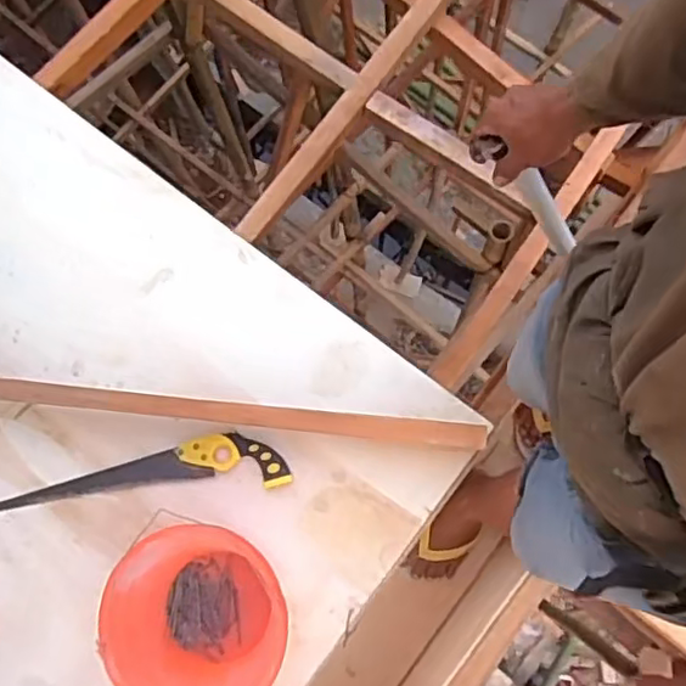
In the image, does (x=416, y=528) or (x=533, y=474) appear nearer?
(x=533, y=474)

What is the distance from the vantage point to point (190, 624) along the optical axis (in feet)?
3.63

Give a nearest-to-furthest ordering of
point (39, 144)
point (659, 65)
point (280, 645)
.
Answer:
point (659, 65) → point (280, 645) → point (39, 144)

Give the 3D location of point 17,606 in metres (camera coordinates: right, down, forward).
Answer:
(-0.496, 0.402, 1.122)

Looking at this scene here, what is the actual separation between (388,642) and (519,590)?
1.081ft

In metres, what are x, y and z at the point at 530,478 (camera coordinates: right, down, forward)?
(0.251, 0.181, 0.976)

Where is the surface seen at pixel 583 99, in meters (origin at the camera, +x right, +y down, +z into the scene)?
(0.195, -0.198, 0.586)

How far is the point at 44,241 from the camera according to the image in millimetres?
1247

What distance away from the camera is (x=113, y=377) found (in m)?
1.17

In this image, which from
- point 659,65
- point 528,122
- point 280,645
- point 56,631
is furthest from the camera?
point 56,631

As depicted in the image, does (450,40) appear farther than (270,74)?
No

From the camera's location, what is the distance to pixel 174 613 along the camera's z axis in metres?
1.11

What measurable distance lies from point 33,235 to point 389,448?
708 millimetres

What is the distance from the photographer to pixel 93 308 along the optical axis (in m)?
1.22

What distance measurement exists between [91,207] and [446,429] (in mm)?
712

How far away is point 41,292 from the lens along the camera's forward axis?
1.23 metres

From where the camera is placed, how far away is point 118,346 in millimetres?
1190

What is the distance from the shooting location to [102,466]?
1160 mm

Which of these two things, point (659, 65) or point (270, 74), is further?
point (270, 74)

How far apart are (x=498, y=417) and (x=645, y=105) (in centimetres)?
68.4

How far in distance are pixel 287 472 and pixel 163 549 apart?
0.23m

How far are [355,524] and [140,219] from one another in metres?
0.62

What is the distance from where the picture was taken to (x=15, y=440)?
1183mm
